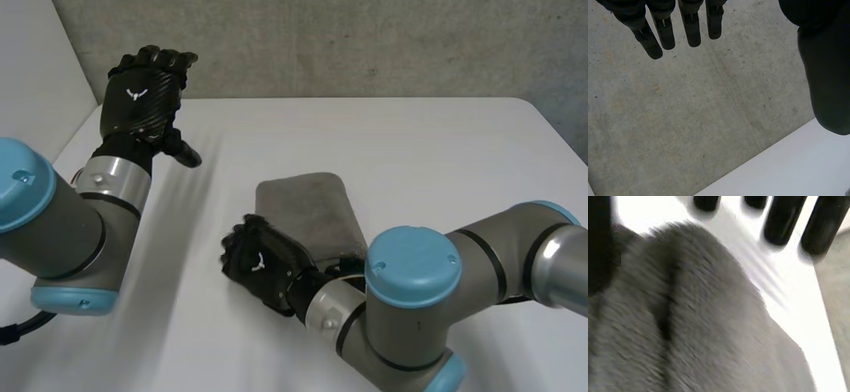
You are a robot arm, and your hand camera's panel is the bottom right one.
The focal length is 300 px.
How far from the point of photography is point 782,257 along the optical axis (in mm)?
618

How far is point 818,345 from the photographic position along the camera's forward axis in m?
0.59

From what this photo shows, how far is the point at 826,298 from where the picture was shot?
0.78 meters

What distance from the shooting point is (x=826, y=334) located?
0.68m

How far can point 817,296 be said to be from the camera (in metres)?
0.74

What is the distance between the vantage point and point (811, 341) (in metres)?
0.56

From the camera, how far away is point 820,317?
0.69m

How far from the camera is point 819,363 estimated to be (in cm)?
54.8

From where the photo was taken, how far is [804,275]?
2.341 ft
